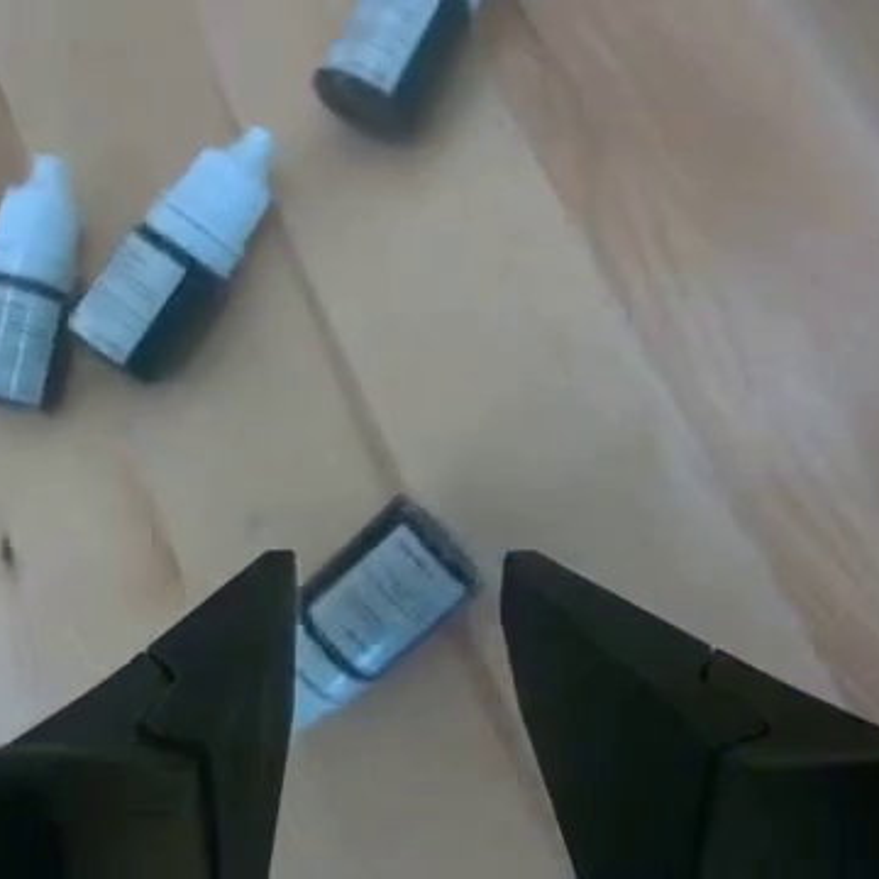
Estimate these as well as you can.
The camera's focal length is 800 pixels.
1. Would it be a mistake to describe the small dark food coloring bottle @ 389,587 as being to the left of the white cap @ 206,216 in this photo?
yes
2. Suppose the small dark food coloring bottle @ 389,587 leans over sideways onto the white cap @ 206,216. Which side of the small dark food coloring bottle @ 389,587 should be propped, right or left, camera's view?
left
